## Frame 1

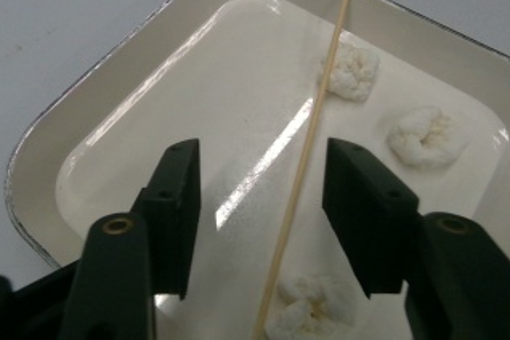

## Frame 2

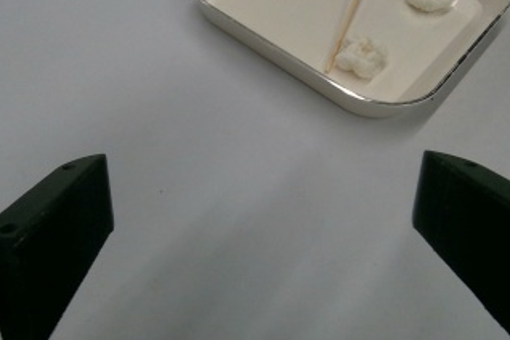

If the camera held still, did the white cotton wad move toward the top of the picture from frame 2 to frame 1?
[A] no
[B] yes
A
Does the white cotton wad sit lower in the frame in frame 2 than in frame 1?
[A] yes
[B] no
B
